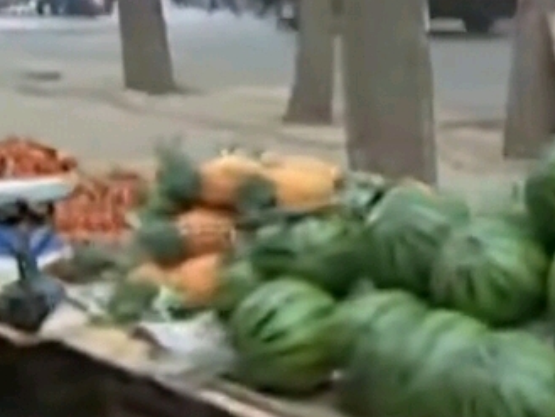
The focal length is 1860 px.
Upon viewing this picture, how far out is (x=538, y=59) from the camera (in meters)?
10.5

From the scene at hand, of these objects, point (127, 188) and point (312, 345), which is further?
point (127, 188)

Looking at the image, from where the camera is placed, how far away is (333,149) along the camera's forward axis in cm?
1192

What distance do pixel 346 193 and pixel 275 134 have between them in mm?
7737

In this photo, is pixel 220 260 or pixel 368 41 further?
pixel 368 41

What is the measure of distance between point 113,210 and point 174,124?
306 inches

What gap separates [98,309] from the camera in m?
5.13

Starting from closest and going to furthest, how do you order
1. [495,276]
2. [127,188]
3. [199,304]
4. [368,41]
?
[495,276] < [199,304] < [127,188] < [368,41]

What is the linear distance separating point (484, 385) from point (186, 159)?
217 cm

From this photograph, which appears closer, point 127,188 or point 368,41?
point 127,188

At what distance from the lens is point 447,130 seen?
43.8 ft

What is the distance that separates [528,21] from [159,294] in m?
6.02

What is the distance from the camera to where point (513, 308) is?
4.09 meters

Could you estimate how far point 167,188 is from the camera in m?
5.53

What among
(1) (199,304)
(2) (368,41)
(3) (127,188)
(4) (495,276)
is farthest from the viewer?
(2) (368,41)

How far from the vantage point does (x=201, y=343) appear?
465 centimetres

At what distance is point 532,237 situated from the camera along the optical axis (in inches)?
168

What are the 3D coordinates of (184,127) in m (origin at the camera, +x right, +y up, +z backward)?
(-0.68, 0.59, -13.73)

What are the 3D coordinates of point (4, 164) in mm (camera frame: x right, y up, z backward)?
(-1048, 168, -7264)

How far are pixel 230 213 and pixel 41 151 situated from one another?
2.37m

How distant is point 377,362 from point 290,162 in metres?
1.81

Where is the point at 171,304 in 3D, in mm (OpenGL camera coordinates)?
(-278, -253, -4923)

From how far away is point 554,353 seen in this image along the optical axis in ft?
12.4
